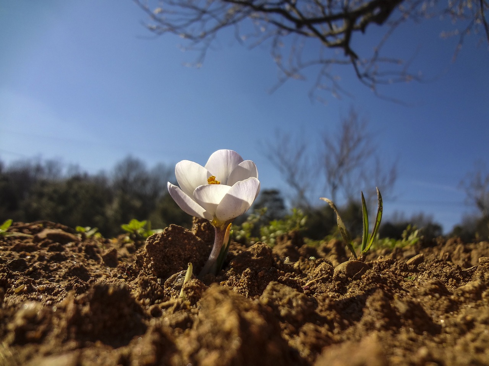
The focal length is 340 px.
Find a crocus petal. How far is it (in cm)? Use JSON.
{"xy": [237, 199], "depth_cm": 16.8}
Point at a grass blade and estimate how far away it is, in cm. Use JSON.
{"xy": [376, 221], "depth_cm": 20.6}
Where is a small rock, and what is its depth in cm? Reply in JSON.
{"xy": [55, 236], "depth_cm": 25.9}
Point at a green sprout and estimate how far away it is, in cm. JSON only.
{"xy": [366, 225], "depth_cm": 20.8}
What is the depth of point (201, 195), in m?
0.17
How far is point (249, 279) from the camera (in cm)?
17.0
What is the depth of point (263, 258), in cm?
19.6
